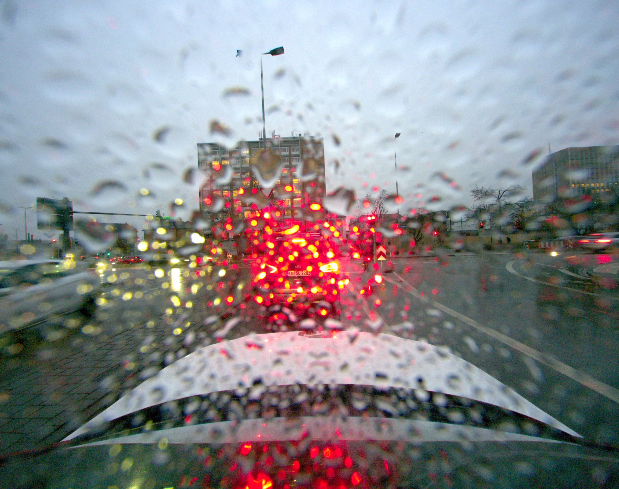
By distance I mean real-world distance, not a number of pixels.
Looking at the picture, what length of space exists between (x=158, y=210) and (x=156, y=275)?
113 feet

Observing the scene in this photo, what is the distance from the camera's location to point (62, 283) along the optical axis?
4.90m

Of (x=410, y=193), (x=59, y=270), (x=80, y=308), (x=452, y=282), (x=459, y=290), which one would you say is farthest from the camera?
(x=410, y=193)

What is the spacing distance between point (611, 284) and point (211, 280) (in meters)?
30.1

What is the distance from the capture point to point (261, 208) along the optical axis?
41.7 feet

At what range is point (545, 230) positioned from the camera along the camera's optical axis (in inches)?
2114

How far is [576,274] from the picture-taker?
9218 millimetres

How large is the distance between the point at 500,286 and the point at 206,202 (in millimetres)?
83709

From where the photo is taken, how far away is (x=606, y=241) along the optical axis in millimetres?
16240

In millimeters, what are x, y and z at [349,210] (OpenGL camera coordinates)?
(2397, 2209, -15786)

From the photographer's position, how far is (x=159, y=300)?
22.6ft

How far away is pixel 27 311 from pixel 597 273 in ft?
54.5

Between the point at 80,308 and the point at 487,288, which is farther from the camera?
the point at 487,288

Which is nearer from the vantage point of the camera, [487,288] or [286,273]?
[286,273]

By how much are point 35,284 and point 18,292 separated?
266mm

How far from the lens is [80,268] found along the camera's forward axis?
219 inches

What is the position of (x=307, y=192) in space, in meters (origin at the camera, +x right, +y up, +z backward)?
(-0.37, 2.79, -13.00)

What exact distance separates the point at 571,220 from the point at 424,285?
70579mm

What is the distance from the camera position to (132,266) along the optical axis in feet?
111

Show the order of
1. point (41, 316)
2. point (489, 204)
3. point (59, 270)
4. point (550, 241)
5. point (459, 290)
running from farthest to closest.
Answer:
point (489, 204)
point (550, 241)
point (459, 290)
point (59, 270)
point (41, 316)

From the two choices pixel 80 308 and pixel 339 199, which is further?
pixel 339 199

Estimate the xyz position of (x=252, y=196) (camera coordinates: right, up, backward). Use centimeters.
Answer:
(-333, 252, -1258)

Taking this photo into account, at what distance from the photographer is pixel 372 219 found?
493 inches
